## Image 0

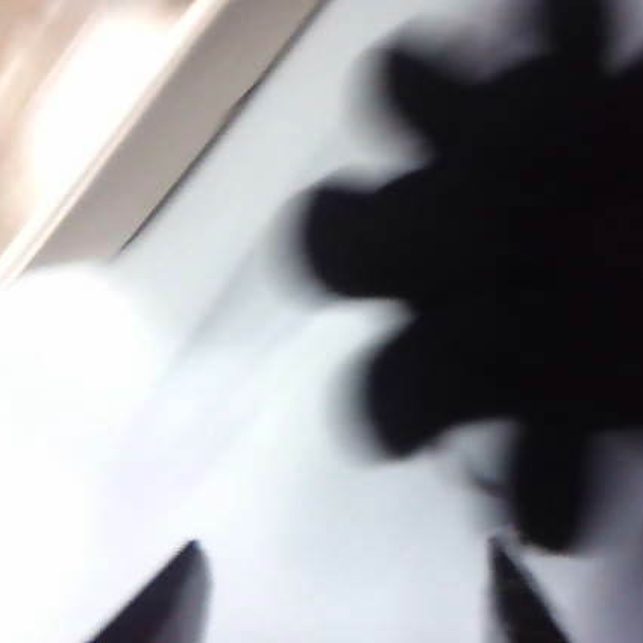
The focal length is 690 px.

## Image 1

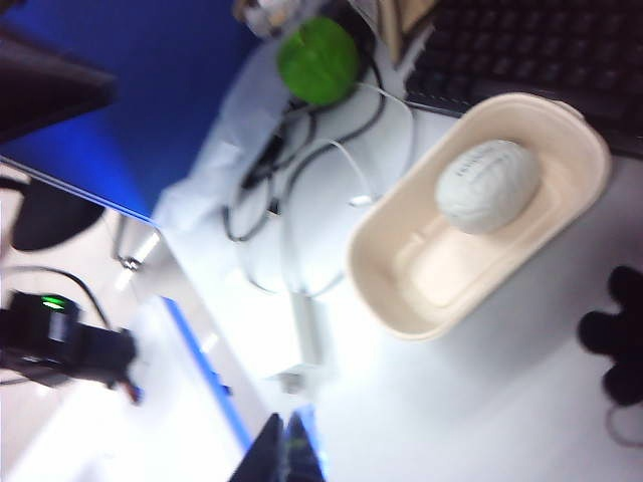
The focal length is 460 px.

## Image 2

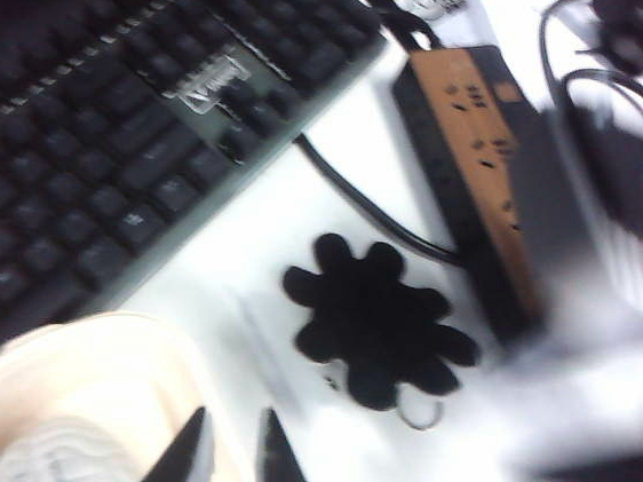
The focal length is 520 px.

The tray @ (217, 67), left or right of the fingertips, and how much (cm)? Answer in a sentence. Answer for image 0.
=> The lateral move that lines the hand up with the tray @ (217, 67) is 3.7 centimeters left.
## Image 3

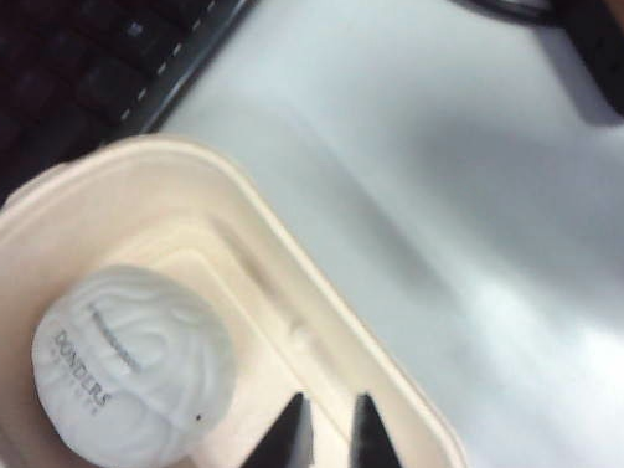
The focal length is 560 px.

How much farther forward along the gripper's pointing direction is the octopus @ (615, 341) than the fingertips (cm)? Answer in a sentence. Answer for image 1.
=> Along the gripper's pointing direction, the octopus @ (615, 341) lies ahead of the fingertips by 10.9 centimeters.
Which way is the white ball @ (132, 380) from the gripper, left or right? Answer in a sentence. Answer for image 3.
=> Measured against the claw, the white ball @ (132, 380) lies left.
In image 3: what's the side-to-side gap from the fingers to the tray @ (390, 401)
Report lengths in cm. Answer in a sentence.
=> I need to move sideways to line up with the tray @ (390, 401), and the move is 0.9 centimeters right.
